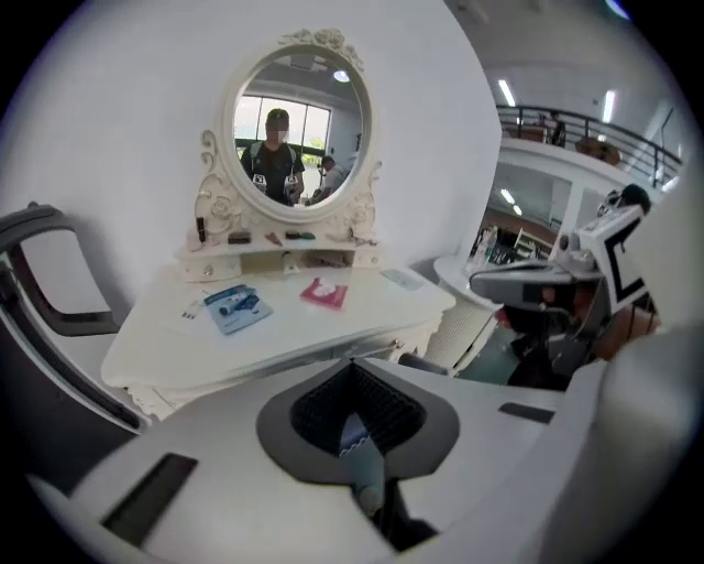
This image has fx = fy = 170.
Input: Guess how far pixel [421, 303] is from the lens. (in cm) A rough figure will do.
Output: 50
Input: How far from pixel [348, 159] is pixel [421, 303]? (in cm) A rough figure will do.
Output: 58
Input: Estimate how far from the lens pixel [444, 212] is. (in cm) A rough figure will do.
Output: 95
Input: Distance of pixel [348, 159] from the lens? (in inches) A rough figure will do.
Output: 21
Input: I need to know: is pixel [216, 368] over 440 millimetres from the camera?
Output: no
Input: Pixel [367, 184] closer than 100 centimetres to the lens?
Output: yes
